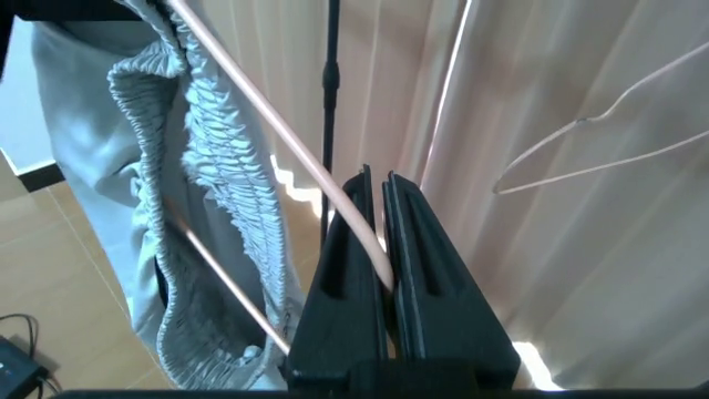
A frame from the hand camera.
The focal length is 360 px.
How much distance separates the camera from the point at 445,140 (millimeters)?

About 882mm from the camera.

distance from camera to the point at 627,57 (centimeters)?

Maybe 58.5cm.

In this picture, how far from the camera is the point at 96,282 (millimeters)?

The depth is 1186mm.

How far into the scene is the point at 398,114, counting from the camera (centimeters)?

About 93.6cm.

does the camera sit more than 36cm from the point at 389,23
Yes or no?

Yes.

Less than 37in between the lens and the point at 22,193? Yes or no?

No.

